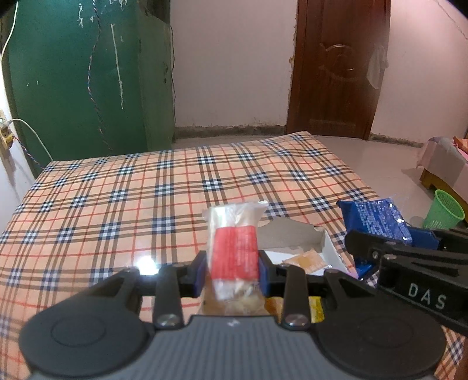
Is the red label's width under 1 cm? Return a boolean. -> False
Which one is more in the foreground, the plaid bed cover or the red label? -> The red label
